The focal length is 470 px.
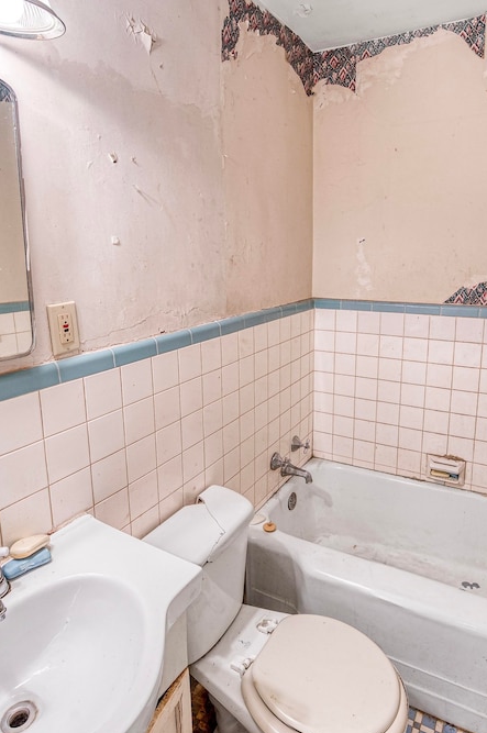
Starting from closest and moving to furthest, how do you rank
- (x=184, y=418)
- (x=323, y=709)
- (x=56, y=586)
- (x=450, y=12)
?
(x=56, y=586)
(x=323, y=709)
(x=184, y=418)
(x=450, y=12)

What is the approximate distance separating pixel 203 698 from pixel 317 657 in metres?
0.50

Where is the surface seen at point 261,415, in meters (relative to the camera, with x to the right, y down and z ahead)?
(0.07, 0.20, 1.89)

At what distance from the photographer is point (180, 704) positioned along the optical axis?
1.02 metres

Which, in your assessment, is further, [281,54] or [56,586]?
[281,54]

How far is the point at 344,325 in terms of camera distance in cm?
226

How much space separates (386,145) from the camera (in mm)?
2016

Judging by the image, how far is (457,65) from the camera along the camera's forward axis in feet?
6.02

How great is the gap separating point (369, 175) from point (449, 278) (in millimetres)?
564

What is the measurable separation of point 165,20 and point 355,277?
1283 mm

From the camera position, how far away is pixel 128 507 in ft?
4.12

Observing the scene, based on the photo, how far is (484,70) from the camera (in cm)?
180

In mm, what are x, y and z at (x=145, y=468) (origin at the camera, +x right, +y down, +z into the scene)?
(-270, 283, 1302)

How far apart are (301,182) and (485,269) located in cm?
85

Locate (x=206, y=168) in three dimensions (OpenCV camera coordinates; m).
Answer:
(-0.11, -0.60, 1.45)

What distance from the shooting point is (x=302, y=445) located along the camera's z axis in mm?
2219

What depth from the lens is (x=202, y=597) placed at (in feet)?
4.12

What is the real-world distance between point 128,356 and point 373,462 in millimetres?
1504

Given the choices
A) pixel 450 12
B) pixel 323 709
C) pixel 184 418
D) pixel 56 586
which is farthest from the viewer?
pixel 450 12

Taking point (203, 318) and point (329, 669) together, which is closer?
point (329, 669)

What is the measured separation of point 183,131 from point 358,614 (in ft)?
5.31

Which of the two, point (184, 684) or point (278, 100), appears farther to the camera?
point (278, 100)

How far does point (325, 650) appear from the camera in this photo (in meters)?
1.30
